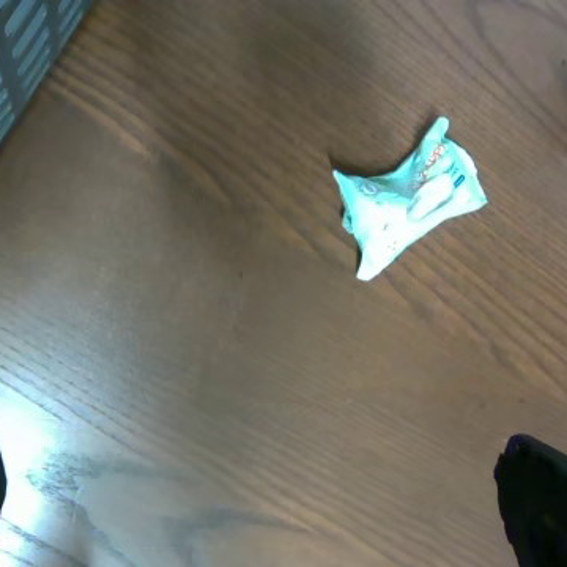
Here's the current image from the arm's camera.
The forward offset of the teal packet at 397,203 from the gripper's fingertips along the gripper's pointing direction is 279 millimeters.
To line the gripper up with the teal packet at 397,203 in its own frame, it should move 107 millimeters right and 35 millimeters down.
